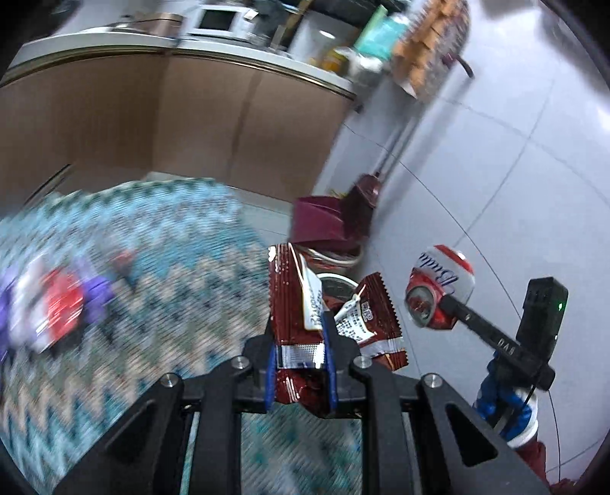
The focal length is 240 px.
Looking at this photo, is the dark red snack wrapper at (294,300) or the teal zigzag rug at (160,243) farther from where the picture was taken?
the teal zigzag rug
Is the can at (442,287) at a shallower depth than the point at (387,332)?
no
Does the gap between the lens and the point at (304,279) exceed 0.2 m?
no
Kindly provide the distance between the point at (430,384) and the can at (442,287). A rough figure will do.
around 0.21 m
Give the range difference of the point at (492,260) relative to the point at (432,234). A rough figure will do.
around -0.20 m
